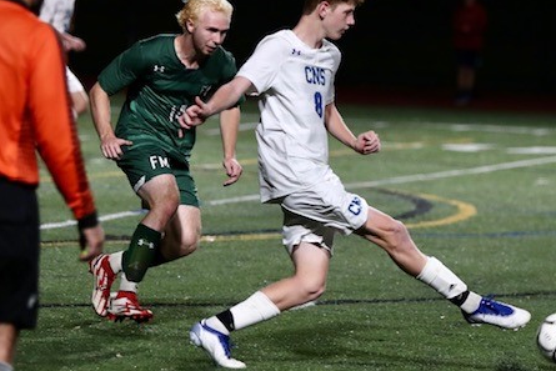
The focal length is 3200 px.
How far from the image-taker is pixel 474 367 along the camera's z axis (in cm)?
1533

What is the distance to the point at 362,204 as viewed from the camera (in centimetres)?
1538

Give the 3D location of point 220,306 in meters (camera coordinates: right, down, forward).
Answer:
(-0.33, 0.70, 18.54)

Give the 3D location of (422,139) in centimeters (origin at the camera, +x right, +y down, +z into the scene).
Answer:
(200, -64, 4422)

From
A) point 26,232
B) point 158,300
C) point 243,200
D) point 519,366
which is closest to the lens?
point 26,232

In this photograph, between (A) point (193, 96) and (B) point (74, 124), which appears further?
(A) point (193, 96)

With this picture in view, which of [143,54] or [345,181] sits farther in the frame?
[345,181]

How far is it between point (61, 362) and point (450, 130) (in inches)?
1295

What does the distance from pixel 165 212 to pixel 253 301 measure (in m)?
2.32

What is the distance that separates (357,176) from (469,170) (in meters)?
2.38

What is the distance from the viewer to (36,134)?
10588mm

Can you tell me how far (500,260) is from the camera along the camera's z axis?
2260 centimetres

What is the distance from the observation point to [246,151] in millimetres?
39381

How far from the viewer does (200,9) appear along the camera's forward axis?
17077mm

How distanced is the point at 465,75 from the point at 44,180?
30.9 meters

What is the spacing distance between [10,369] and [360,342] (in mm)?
5988

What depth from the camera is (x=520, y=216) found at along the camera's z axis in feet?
91.4

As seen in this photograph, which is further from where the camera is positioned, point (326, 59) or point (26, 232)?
point (326, 59)

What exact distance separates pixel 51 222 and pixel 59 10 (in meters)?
11.5

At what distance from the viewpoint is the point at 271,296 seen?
1505cm

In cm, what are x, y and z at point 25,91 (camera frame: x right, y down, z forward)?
(-83, -31, 1053)

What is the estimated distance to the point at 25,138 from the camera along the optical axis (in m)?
10.8

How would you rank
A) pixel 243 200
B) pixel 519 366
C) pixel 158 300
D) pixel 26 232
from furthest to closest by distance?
pixel 243 200 → pixel 158 300 → pixel 519 366 → pixel 26 232
